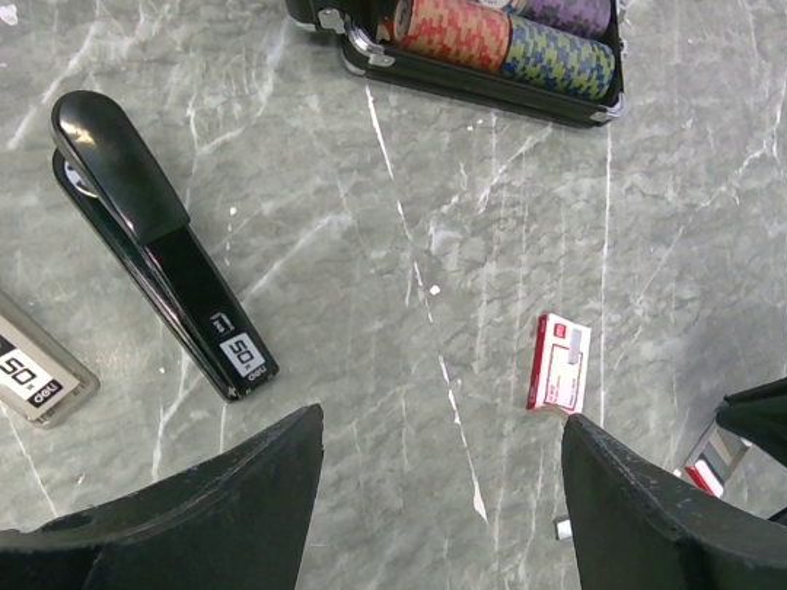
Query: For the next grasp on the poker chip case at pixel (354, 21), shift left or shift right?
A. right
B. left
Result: B. left
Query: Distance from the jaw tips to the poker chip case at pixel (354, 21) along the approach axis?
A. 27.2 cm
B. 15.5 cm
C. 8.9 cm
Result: A. 27.2 cm
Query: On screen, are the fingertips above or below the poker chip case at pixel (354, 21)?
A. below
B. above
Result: A. below
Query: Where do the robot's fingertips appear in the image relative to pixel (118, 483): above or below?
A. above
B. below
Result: A. above
